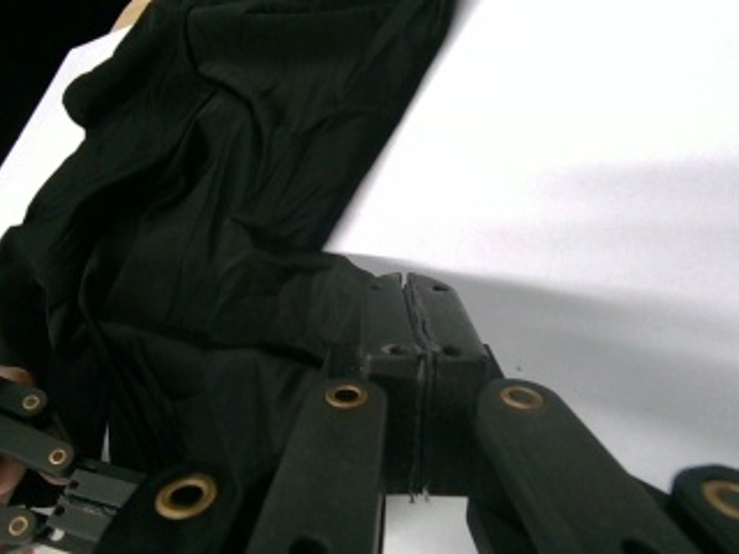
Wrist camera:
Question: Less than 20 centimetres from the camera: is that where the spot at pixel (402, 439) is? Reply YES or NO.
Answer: YES

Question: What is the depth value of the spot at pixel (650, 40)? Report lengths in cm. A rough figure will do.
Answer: 15

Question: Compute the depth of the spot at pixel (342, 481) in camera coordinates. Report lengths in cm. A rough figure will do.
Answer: 5

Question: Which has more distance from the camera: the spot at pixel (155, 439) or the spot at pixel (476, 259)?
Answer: spot at pixel (155, 439)

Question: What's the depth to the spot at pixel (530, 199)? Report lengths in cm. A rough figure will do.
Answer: 16

